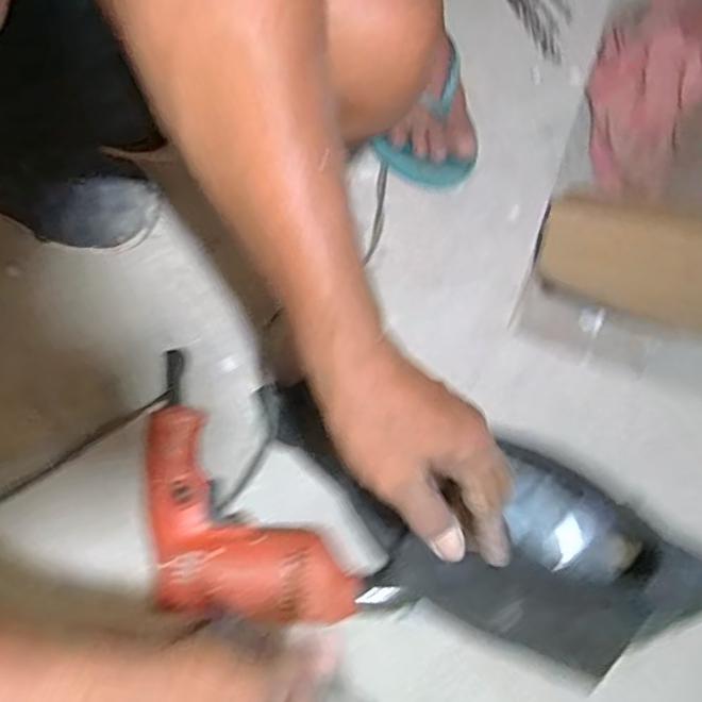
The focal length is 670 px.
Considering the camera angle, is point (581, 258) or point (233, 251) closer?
point (233, 251)

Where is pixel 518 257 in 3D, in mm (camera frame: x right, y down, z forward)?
(163, -91, 655)

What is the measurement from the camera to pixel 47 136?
603 mm

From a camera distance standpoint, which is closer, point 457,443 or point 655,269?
point 457,443

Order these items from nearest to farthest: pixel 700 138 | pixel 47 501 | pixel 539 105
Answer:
pixel 47 501, pixel 539 105, pixel 700 138

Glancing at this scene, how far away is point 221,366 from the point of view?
627 millimetres

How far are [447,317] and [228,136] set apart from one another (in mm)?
359

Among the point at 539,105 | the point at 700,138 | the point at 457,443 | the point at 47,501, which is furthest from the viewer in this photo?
the point at 700,138

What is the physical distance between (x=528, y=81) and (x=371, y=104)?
365 millimetres

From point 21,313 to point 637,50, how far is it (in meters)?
0.759

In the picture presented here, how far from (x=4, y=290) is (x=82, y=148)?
0.155 meters

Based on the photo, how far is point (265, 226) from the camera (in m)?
0.335

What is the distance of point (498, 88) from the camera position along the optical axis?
0.705m

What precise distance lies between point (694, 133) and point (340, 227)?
2.163 feet

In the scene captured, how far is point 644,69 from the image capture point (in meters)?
0.809

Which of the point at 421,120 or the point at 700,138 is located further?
the point at 700,138

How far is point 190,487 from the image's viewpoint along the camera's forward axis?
1.812 feet

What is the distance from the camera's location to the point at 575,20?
28.06 inches

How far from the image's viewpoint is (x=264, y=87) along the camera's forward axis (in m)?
0.308

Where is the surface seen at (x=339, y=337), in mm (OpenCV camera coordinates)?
(-6, -7, 346)

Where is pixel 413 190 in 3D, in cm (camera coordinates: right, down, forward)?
(6.0, -15.6, 65.3)

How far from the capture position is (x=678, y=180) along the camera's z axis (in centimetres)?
80.9

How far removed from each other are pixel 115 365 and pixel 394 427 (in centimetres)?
37.4
